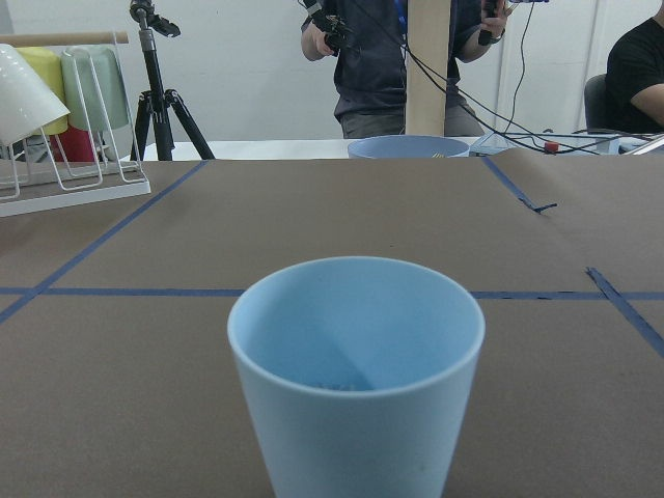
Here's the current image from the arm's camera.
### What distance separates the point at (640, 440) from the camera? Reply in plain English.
It's roughly 8.2 inches from the lens.

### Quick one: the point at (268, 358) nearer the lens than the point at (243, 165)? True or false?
True.

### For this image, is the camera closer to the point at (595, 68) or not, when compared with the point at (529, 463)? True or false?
False.

